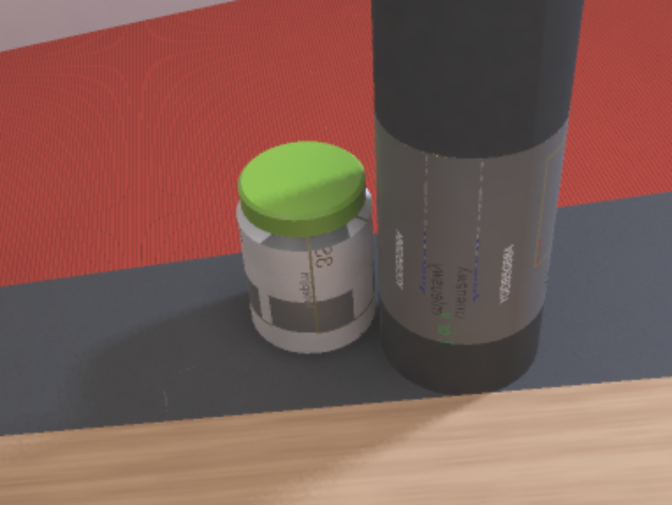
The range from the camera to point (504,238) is 17.5 inches.
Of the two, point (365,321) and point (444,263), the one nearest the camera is point (444,263).
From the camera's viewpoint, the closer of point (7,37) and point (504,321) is point (504,321).
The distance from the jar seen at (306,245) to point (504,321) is 4.1 inches.
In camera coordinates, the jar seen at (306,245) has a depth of 19.1 inches.
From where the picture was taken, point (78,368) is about 21.3 inches away.
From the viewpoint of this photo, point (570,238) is 23.8 inches away.
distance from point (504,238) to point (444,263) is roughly 1.2 inches
